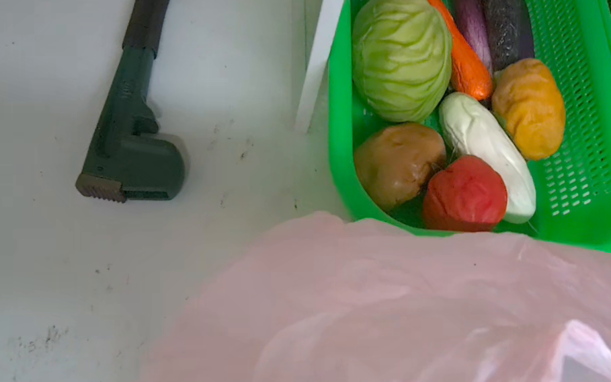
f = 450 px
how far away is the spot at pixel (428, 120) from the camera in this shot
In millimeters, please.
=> 429
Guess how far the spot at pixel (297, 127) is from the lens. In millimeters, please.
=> 404
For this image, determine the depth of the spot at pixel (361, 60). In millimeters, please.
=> 361
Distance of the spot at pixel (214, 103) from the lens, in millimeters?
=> 413
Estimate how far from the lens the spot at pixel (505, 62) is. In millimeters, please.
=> 424
